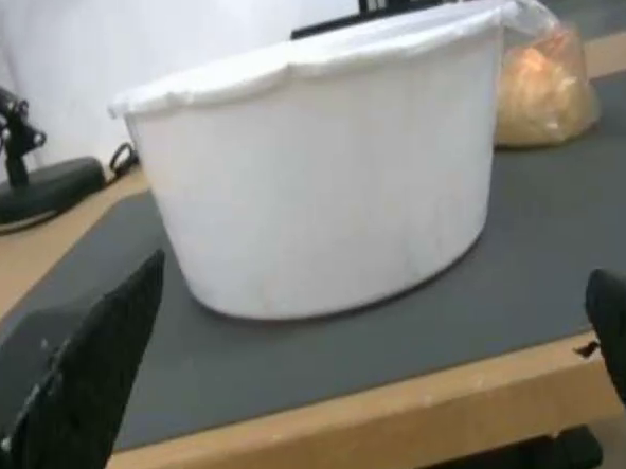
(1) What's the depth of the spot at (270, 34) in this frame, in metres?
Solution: About 0.804 metres.
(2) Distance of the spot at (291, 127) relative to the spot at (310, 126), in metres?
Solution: About 0.008 metres.
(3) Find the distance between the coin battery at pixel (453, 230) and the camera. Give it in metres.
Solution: This image doesn't seem to have a coin battery in it.
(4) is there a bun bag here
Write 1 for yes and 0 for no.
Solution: 1
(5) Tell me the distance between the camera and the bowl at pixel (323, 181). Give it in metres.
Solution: About 0.222 metres.
